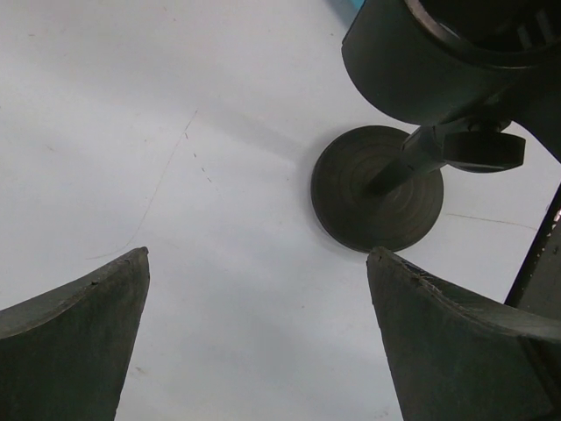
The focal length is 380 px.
(1) For the point at <117, 250> and the point at <426, 38>, how much farther from the camera is the first in mm?
Solution: 231 millimeters
(2) For this image, determine the depth of the point at <223, 305>. (in mm)
Solution: 316 millimeters
(3) The point at <95, 244> — depth in mm?
Solution: 323 millimeters
